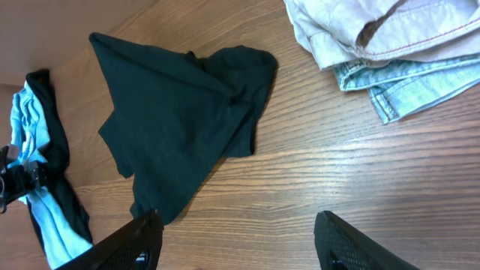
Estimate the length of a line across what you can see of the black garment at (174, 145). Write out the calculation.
True size ≈ 28.6 cm
Edge pixels: (167, 224), (183, 54)
Size in the image = √((183 − 167)² + (224 − 54)²) = 171 px
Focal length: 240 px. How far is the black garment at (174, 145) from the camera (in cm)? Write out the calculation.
Depth = focal length × true size ÷ size in the image = 240 × 28.6 ÷ 171 = 40.1 cm
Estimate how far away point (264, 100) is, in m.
0.363
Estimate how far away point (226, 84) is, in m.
0.376
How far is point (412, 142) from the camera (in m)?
0.270
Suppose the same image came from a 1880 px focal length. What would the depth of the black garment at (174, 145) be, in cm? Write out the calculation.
Depth = focal length × true size ÷ size in the image = 1880 × 28.6 ÷ 171 = 314.4 cm
